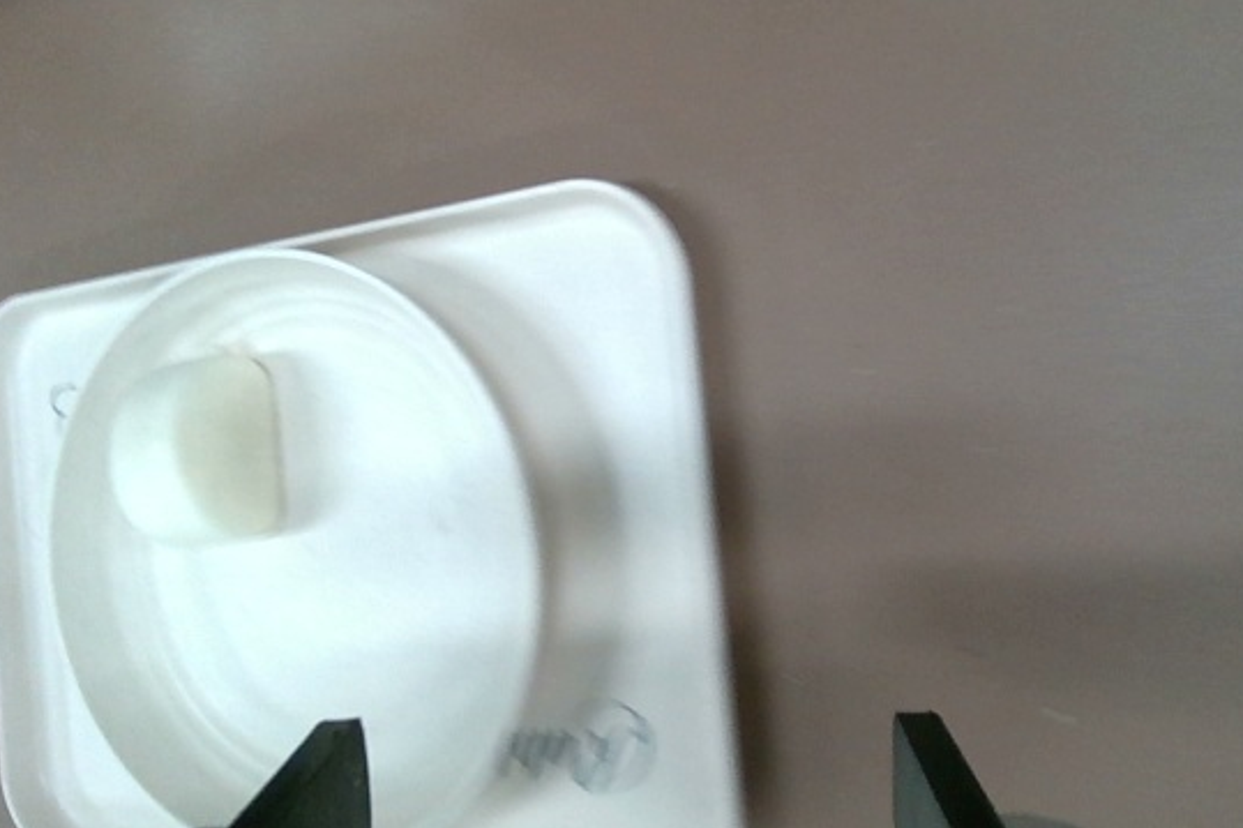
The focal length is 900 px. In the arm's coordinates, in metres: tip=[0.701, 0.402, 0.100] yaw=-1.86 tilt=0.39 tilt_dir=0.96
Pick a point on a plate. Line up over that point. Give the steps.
Plate: pixel (409, 612)
Going straight down, the gripper lands at: (770, 619)
Offset right in the image: about -0.117 m
Offset up in the image: about -0.003 m
Image right, in the arm's axes = (cos(yaw), sin(yaw)) = (cos(-1.86), sin(-1.86)) = (-0.285, -0.958)
Image up, in the arm's axes = (-sin(yaw), cos(yaw)) = (0.958, -0.285)
Move = offset right * image right + offset up * image up = -0.117 * (-0.285, -0.958) + (-0.003) * (0.958, -0.285) = (0.030, 0.113) m
New position = tip + move = (0.701, 0.402) + (0.030, 0.113) = (0.731, 0.515) m
Distance to move = sqrt(0.030^2 + 0.113^2) = 0.117 m
Lined up already (within 0.02 m)? 0.117 >= 0.02, so no
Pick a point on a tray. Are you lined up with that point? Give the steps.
Tray: pixel (639, 312)
Going straight down, the gripper lands at: (770, 619)
Offset right in the image: about -0.034 m
Offset up in the image: about 0.088 m
Image right, in the arm's axes = (cos(yaw), sin(yaw)) = (cos(-1.86), sin(-1.86)) = (-0.285, -0.958)
Image up, in the arm's axes = (-sin(yaw), cos(yaw)) = (0.958, -0.285)
Move = offset right * image right + offset up * image up = -0.034 * (-0.285, -0.958) + 0.088 * (0.958, -0.285) = (0.094, 0.007) m
New position = tip + move = (0.701, 0.402) + (0.094, 0.007) = (0.795, 0.409) m
Distance to move = sqrt(0.094^2 + 0.007^2) = 0.094 m
Lined up (within 0.02 m)? 0.094 >= 0.02, so no
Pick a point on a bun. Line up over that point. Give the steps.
Bun: pixel (206, 446)
Going straight down, the gripper lands at: (770, 619)
Offset right in the image: about -0.176 m
Offset up in the image: about 0.050 m
Image right, in the arm's axes = (cos(yaw), sin(yaw)) = (cos(-1.86), sin(-1.86)) = (-0.285, -0.958)
Image up, in the arm's axes = (-sin(yaw), cos(yaw)) = (0.958, -0.285)
Move = offset right * image right + offset up * image up = -0.176 * (-0.285, -0.958) + 0.050 * (0.958, -0.285) = (0.098, 0.154) m
New position = tip + move = (0.701, 0.402) + (0.098, 0.154) = (0.799, 0.556) m
Distance to move = sqrt(0.098^2 + 0.154^2) = 0.183 m
Lined up already (within 0.02 m)? 0.183 >= 0.02, so no
